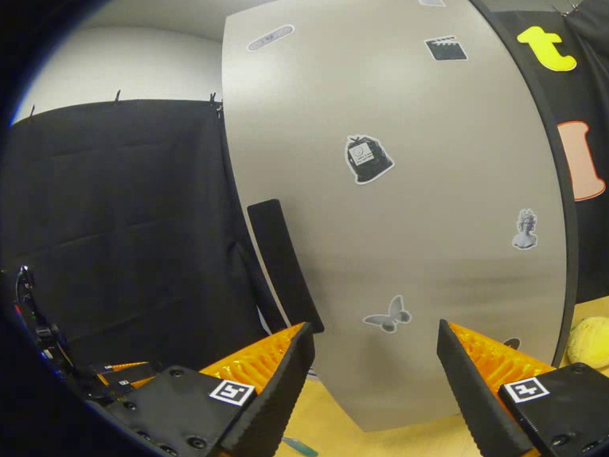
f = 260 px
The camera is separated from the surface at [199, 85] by 112 centimeters.
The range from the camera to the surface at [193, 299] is 85 centimeters.
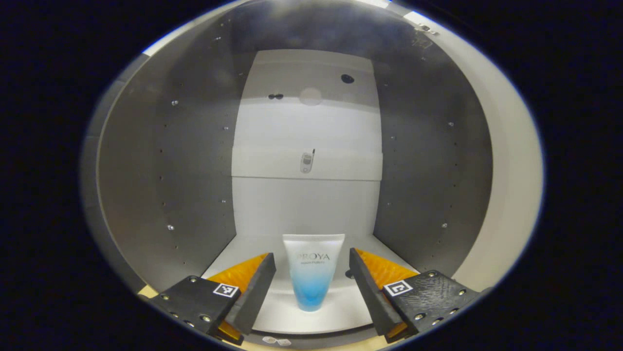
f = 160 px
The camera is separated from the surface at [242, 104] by 34 centimeters.
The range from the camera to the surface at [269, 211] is 36 centimeters.
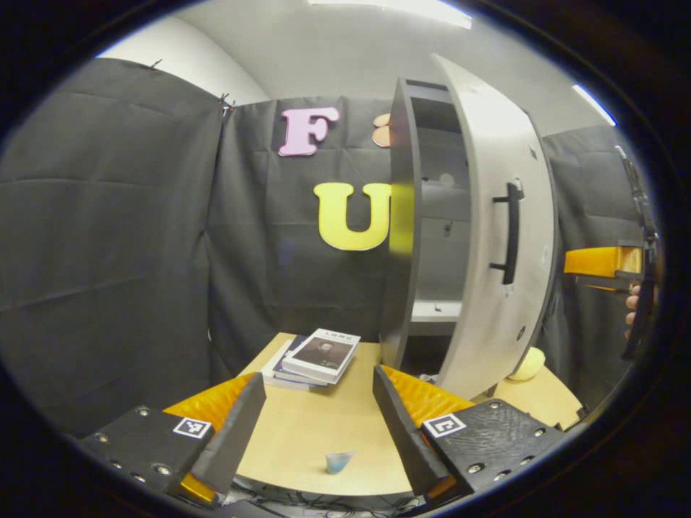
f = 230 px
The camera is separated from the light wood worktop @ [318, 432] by 44 centimeters.
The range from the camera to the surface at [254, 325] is 97 centimeters.
